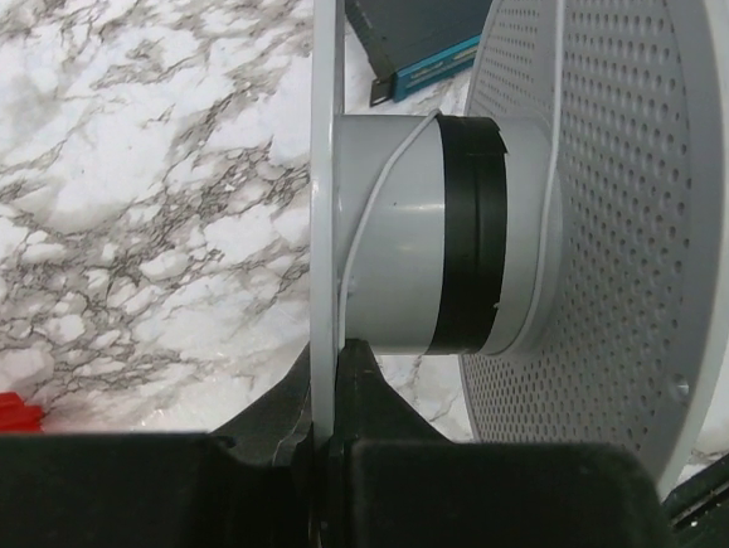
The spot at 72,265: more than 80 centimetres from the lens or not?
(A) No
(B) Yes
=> A
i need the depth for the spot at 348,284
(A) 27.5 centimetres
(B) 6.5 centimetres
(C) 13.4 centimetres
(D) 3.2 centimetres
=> C
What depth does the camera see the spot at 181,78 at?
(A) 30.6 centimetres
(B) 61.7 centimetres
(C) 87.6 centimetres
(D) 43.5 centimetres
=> D
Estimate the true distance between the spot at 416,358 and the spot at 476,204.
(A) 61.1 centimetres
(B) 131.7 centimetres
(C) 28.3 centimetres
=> C
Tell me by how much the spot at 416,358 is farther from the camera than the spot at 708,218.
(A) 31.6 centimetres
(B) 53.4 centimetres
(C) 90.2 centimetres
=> A
